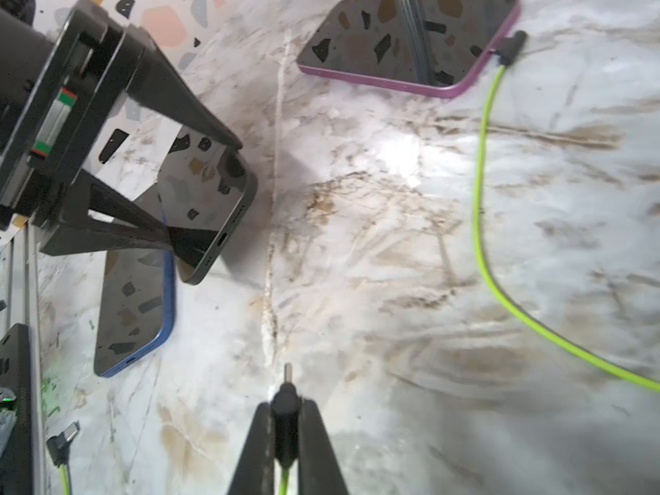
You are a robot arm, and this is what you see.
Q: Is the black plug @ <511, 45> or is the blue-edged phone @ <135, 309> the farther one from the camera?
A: The blue-edged phone, it's more distant.
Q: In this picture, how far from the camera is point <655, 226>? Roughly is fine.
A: Somewhere near 139 mm.
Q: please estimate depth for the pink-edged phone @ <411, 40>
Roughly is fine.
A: It's roughly 225 mm from the lens.
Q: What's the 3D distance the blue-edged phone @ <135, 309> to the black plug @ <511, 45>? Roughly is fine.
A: My estimate is 279 mm.
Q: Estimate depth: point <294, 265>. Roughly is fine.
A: Its depth is about 201 mm.
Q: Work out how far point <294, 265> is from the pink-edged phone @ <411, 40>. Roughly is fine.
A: Estimated: 154 mm.
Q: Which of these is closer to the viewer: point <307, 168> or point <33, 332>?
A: Should be point <307, 168>.
